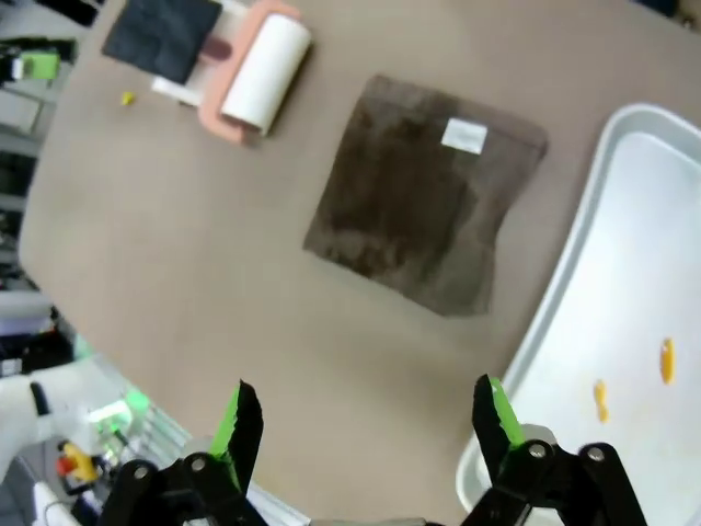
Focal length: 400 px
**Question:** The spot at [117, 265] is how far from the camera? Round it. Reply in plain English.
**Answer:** Looks like 44 cm.

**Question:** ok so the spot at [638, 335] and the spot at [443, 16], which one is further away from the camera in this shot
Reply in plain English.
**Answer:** The spot at [443, 16], by depth.

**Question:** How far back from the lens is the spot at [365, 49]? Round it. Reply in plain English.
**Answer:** Estimated at 34 cm.

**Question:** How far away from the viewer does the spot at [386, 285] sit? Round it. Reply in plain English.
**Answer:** About 32 cm.

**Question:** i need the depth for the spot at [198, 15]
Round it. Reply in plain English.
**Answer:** Its depth is about 28 cm.

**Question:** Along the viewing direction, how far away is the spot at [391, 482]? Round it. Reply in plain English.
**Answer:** Around 32 cm.

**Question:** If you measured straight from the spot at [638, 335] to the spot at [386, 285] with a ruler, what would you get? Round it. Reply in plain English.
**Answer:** I'd say 21 cm.

